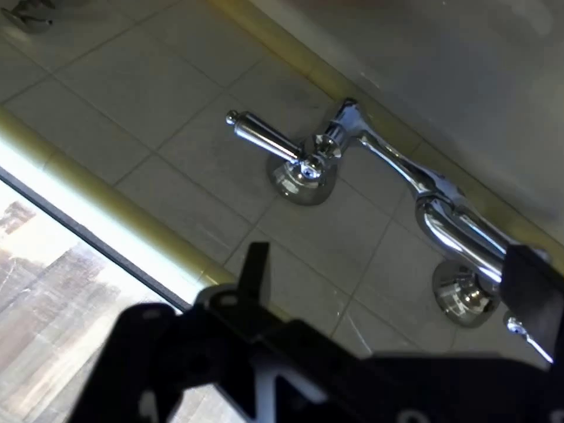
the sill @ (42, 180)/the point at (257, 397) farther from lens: the sill @ (42, 180)
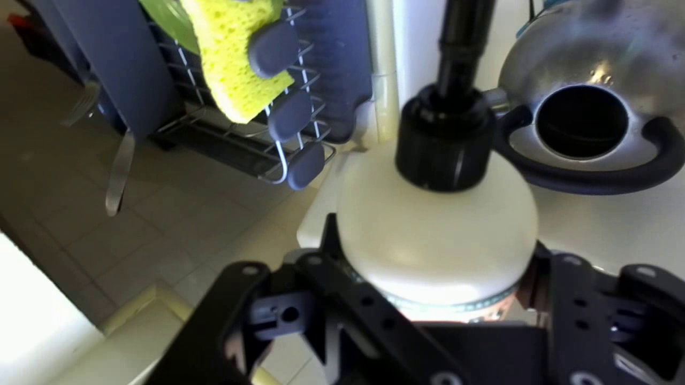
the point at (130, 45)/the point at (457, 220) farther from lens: the point at (130, 45)
